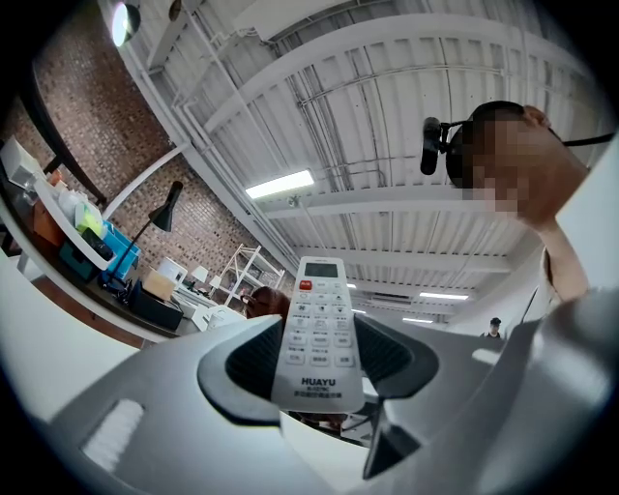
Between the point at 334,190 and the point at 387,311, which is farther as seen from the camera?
the point at 387,311

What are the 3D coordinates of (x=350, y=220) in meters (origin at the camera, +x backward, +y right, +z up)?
(-2.711, 0.703, 0.448)

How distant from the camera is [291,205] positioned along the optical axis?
6.925 feet

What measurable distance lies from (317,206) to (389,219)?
125.1cm

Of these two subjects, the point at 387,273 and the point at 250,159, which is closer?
the point at 250,159

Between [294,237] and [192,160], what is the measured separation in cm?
282.0

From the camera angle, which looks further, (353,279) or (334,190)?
(353,279)

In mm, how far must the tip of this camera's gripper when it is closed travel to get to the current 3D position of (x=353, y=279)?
4908

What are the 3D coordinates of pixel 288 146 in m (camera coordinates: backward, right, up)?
(-1.902, -0.362, 1.439)

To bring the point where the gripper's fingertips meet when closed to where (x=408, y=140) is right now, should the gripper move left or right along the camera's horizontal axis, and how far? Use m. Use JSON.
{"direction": "right", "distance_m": 1.098}

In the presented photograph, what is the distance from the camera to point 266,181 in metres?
1.84

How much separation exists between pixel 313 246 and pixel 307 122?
2.84 meters

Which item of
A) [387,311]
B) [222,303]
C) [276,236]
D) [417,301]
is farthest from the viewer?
[387,311]

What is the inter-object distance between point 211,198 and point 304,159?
6.055ft

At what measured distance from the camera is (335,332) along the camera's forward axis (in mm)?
91

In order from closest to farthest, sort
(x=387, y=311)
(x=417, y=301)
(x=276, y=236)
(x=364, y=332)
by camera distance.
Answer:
(x=364, y=332)
(x=276, y=236)
(x=417, y=301)
(x=387, y=311)

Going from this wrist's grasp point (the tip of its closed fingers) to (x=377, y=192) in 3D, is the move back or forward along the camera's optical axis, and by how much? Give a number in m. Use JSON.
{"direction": "forward", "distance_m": 1.789}

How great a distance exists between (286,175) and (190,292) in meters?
1.89

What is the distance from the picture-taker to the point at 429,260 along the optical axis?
252.3cm

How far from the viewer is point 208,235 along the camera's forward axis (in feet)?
7.73

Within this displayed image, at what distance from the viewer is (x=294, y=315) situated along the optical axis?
0.10m

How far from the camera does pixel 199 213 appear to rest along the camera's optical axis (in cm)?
218.8

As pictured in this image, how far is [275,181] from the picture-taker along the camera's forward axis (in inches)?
69.81

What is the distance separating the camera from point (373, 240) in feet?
9.50

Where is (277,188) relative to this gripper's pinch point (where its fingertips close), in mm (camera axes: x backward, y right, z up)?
(-1752, -494, 812)

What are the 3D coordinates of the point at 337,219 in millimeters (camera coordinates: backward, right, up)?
(-2809, 459, 480)

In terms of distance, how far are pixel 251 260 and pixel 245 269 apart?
20.1cm
